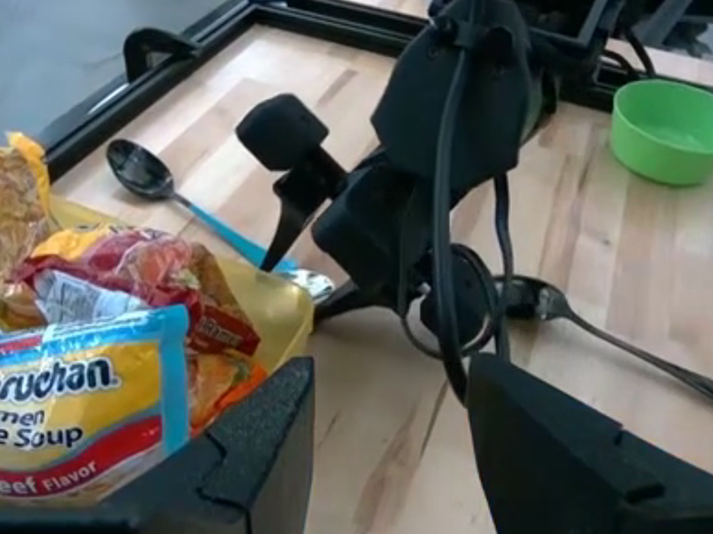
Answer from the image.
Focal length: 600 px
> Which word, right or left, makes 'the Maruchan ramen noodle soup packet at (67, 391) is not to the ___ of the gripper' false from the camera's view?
left
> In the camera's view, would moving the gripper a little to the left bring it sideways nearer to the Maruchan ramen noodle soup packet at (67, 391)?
yes
